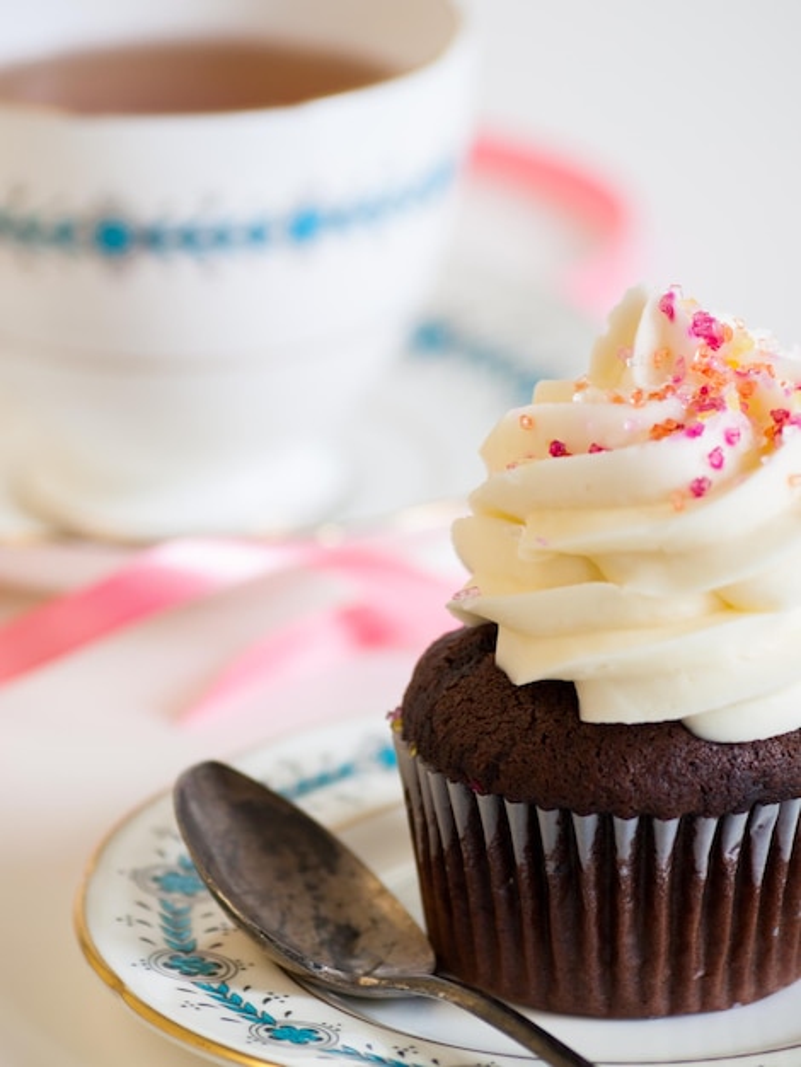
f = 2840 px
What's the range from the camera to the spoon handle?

approximately 394 mm

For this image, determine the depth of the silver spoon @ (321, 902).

approximately 424 mm

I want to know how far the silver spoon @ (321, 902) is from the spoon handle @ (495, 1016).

approximately 41 mm

